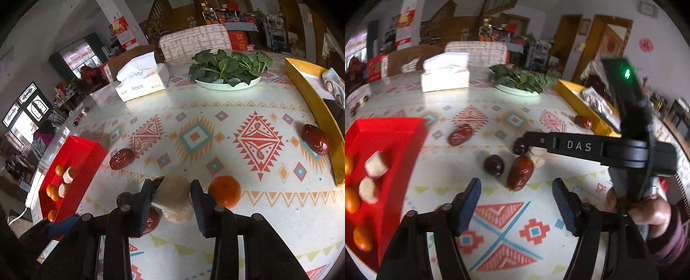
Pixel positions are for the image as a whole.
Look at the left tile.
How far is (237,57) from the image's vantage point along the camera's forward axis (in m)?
0.18

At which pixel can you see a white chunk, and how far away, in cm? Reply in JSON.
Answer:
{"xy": [172, 191], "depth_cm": 10.8}

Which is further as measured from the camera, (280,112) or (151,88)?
(151,88)

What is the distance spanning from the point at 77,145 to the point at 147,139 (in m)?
0.27

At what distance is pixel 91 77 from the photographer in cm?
267.0

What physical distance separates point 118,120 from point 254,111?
0.969 feet

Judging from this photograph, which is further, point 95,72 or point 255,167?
point 95,72

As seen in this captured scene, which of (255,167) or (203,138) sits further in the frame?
(203,138)

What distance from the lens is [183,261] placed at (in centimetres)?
9.6

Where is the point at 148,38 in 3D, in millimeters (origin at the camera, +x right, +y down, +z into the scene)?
(-479, -2391, 2102)

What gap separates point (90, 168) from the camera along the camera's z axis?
214 millimetres

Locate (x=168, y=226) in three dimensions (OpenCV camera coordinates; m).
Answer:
(-0.002, 0.085, 0.126)

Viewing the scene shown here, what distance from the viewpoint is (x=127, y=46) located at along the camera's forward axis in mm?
1865

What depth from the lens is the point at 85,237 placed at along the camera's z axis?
0.05 m

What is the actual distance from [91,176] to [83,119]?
394mm

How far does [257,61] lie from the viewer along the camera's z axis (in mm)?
174

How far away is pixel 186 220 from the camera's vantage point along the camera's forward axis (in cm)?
11.9

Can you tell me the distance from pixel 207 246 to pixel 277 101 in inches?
9.55
